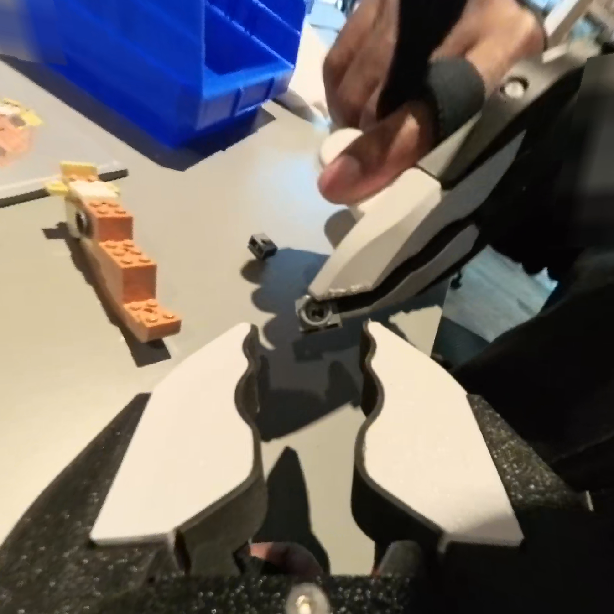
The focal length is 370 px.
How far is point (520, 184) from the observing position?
16.5 centimetres

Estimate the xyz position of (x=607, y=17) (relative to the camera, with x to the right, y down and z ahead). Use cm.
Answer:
(355.9, -328.9, 480.1)

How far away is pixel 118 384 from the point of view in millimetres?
161

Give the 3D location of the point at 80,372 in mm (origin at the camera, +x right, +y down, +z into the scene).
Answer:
(-97, 31, 157)

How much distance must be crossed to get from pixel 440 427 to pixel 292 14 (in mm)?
447

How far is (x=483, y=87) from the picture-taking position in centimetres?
13.7

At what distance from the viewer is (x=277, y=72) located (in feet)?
1.278

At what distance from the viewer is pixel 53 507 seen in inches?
2.41

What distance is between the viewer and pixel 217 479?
6.6 centimetres

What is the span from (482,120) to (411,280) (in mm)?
62

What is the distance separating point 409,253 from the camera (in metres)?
0.142

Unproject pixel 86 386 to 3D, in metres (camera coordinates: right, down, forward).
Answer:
(-0.093, 0.036, 0.155)

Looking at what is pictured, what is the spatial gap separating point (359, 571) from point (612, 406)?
0.152m

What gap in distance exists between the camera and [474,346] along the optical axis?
439 mm

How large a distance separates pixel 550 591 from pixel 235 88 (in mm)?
349

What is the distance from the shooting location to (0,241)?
0.185 meters
